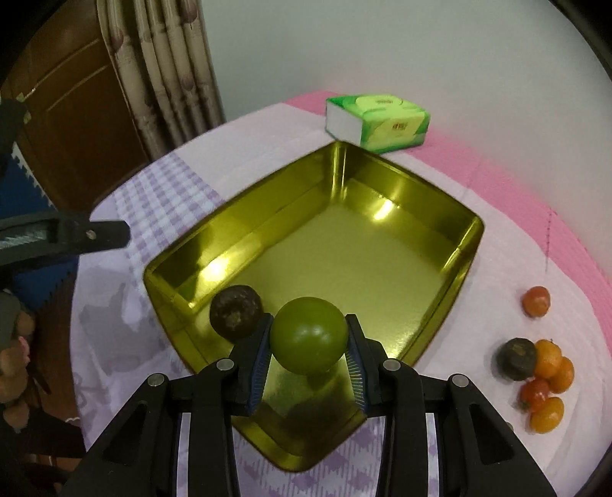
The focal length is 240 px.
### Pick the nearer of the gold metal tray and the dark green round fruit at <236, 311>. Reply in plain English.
The dark green round fruit, by the look of it.

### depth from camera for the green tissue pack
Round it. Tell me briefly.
Approximately 26 centimetres.

